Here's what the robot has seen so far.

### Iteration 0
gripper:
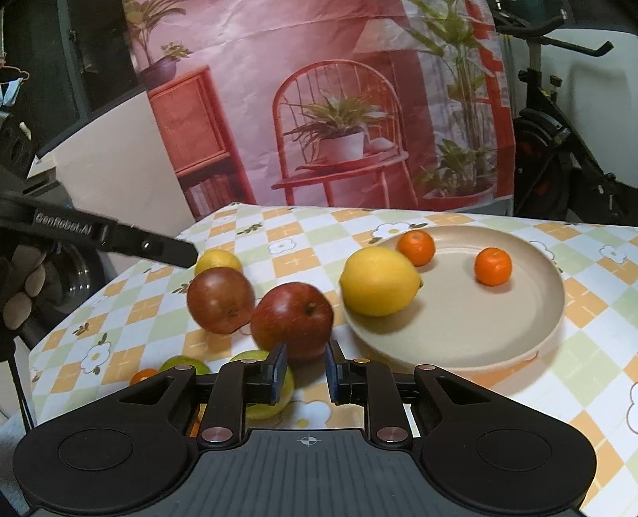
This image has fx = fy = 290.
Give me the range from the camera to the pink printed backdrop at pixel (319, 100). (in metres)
About 0.78 meters.

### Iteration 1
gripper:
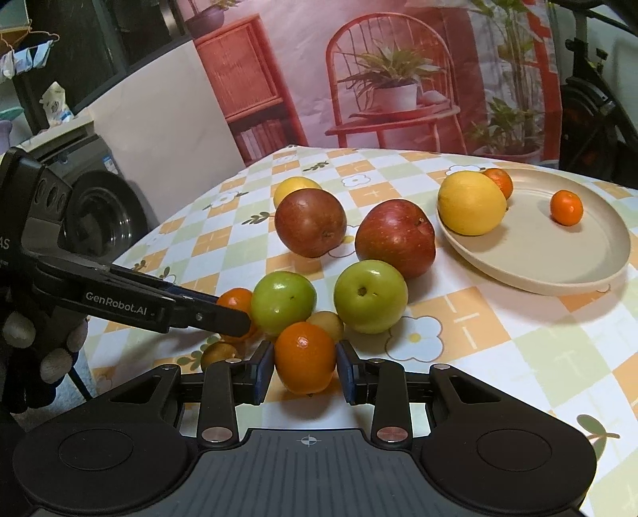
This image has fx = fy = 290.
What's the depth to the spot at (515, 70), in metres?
About 0.64 meters.
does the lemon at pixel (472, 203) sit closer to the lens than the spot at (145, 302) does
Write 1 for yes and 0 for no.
0
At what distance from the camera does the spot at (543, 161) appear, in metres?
About 0.84 meters.
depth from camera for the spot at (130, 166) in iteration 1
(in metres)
About 1.15 meters.
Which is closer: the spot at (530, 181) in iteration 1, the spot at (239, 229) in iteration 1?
The spot at (530, 181) in iteration 1.

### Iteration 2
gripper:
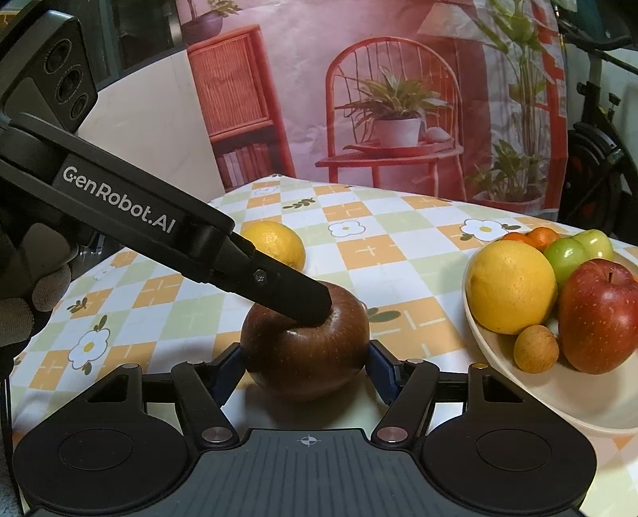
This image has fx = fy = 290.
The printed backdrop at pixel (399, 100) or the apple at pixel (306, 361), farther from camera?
The printed backdrop.

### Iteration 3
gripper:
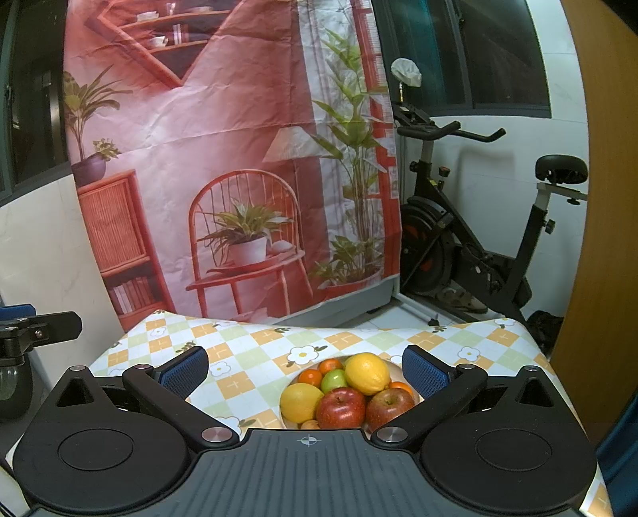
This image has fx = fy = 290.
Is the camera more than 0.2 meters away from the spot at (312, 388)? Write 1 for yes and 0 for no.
1
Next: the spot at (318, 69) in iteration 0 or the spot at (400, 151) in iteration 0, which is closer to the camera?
The spot at (318, 69) in iteration 0.
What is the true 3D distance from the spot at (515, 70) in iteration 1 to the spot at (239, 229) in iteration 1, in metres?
About 1.08 meters.
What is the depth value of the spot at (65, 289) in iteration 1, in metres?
About 0.11 meters.
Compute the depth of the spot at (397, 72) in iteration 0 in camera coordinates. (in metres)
About 0.75 meters.
